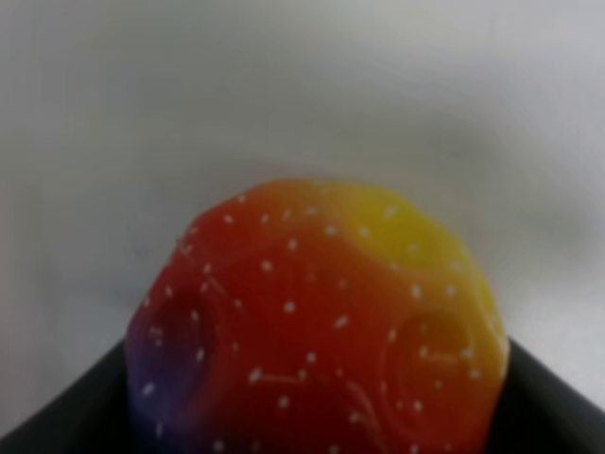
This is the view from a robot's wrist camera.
(1) Along the viewing direction, how far away is point column 577, row 433?
Solution: approximately 3.3in
(2) Along the viewing direction, how far away is point column 541, row 373?
Solution: approximately 3.9in
(3) Along the viewing direction, how far away is point column 330, row 425?
Solution: approximately 2.9in
(4) Along the viewing direction, how far away is point column 214, row 91?
Solution: approximately 5.2in
(5) Along the viewing direction, how far away is point column 152, row 402?
Solution: approximately 3.3in
(6) Along the viewing direction, how far away is point column 112, row 242?
Solution: approximately 5.6in
